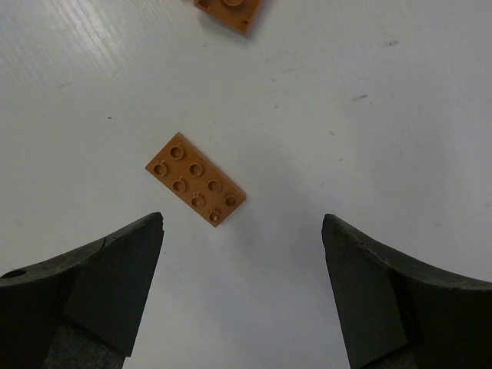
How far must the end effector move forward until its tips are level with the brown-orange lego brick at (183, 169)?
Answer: ~5.4cm
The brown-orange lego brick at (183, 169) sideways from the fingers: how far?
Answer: left 4.1cm
